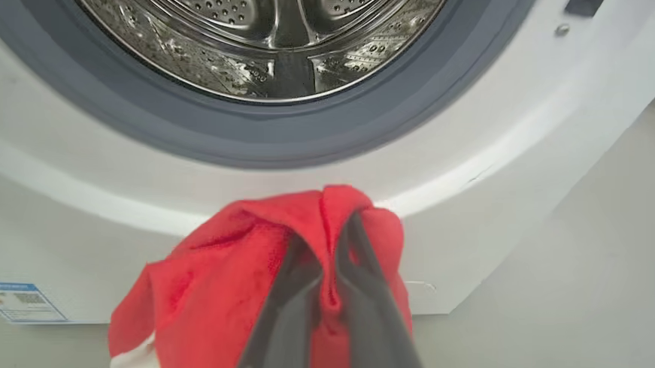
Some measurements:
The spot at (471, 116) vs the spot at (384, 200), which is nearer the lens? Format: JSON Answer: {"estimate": "spot at (471, 116)"}
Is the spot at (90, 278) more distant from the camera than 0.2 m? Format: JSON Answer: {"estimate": true}
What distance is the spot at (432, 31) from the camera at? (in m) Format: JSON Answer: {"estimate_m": 0.302}
